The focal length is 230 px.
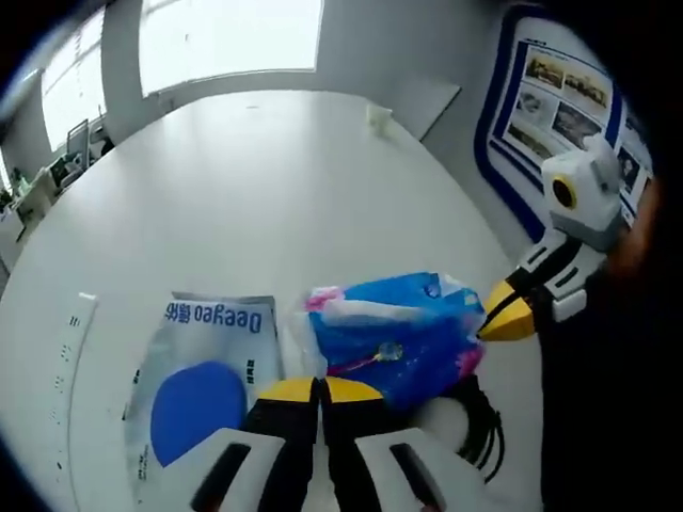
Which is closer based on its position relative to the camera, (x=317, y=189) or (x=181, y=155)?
(x=317, y=189)

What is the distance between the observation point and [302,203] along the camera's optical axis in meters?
0.28

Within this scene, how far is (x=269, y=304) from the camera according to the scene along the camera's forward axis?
0.19 m

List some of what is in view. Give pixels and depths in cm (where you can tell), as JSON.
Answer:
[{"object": "flat pouch", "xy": [203, 373], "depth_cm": 14.7}, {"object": "white power strip", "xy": [67, 362]}, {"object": "blue-framed wall poster", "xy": [556, 100]}, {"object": "white table", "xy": [268, 182], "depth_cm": 31.1}]

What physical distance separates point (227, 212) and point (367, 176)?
8.67 inches

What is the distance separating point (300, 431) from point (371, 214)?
0.847 feet

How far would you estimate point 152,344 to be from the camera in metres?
0.16

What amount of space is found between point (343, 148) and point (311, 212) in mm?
219

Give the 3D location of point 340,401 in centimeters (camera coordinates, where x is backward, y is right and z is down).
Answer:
(-7.9, 0.4, 5.2)

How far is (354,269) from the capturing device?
0.23 metres

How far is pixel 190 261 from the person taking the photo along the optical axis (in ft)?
0.71

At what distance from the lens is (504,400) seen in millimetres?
146

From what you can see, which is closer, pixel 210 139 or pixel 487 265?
pixel 487 265

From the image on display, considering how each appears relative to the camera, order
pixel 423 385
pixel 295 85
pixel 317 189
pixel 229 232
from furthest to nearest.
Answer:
pixel 295 85, pixel 317 189, pixel 229 232, pixel 423 385

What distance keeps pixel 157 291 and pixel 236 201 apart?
0.16 metres

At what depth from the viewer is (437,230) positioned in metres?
0.27

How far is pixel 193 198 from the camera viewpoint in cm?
28.5

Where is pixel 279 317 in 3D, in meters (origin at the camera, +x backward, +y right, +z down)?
(-0.191, -0.046, 0.041)
